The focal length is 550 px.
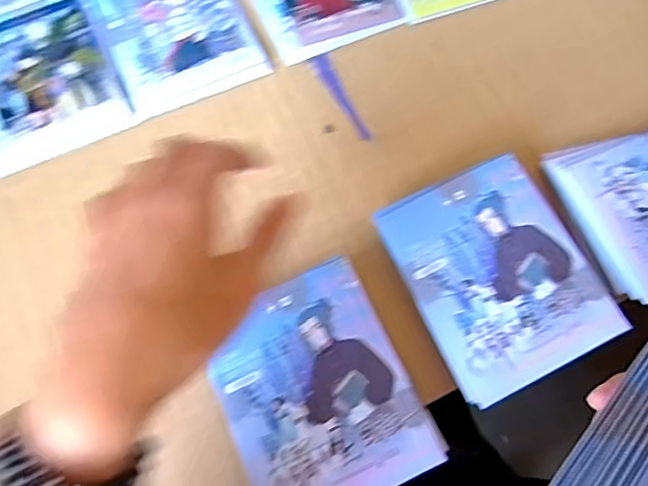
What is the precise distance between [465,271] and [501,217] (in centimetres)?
4.6

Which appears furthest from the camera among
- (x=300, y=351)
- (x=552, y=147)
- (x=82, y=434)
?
(x=552, y=147)

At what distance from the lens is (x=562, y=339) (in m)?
0.341

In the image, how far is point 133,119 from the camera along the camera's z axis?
17.28 inches

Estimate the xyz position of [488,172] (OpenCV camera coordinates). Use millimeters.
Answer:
(116, -49, 381)

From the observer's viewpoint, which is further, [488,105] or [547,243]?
[488,105]

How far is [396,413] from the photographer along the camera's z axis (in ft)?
1.085

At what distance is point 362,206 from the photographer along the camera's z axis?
1.350ft

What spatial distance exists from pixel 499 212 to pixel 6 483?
30.6 centimetres

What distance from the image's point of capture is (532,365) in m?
0.338

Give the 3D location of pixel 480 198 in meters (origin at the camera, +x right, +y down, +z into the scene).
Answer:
(0.109, -0.030, 0.375)

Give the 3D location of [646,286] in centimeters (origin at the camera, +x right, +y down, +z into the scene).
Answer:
(21.4, 2.9, 34.9)

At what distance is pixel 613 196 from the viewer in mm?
371

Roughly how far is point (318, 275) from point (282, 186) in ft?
0.278

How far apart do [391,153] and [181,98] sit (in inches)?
6.67

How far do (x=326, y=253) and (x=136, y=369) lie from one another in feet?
0.680

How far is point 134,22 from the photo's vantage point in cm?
46.4

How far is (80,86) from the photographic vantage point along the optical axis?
1.466 feet

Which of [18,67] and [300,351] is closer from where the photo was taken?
[300,351]

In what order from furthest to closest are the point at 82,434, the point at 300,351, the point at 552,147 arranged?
the point at 552,147 > the point at 300,351 > the point at 82,434

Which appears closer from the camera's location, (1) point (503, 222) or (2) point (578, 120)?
(1) point (503, 222)

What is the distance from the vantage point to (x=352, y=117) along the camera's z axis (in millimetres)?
435

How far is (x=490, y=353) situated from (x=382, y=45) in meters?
0.261
